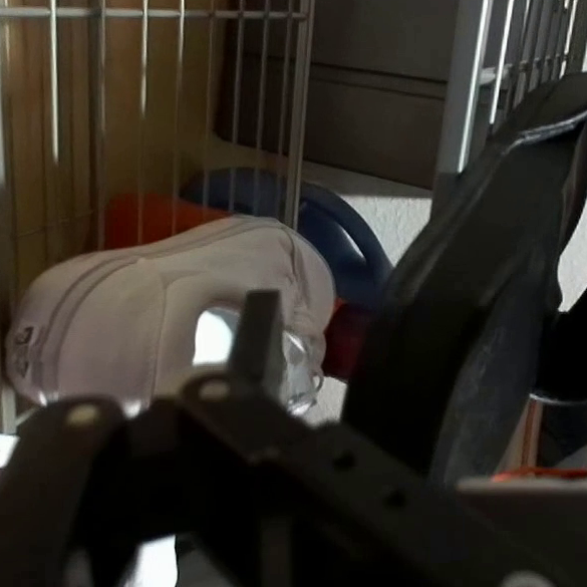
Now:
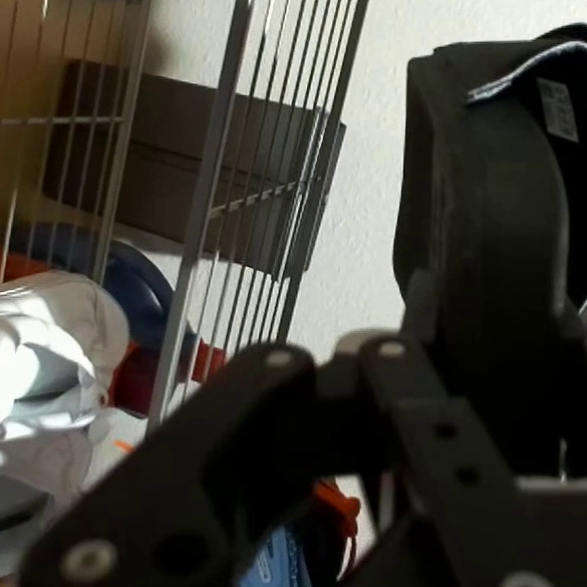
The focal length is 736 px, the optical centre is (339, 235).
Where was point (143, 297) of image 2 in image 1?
[342, 244]
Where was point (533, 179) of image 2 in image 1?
moved
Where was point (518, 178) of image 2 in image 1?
moved
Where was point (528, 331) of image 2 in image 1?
moved
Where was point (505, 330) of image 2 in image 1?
moved
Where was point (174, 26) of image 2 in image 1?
out of view
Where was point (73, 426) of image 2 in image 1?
hidden
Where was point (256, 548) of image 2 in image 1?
on the gripper
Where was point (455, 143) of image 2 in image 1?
moved
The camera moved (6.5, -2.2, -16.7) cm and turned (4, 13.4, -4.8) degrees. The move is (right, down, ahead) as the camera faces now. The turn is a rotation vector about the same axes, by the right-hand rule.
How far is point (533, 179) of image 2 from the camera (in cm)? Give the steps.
In image 1: it moved, so can't triangulate
Depth ≈ 14.2 cm
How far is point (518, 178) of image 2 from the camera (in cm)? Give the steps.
In image 1: it moved, so can't triangulate
Depth ≈ 14.1 cm
